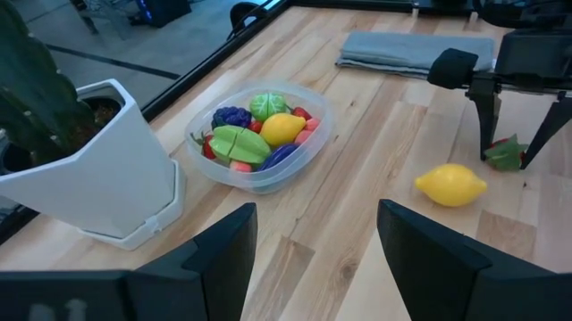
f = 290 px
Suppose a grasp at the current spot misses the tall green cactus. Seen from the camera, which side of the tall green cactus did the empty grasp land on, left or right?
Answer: Right.
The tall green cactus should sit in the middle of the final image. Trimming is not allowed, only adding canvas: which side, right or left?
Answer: Left.
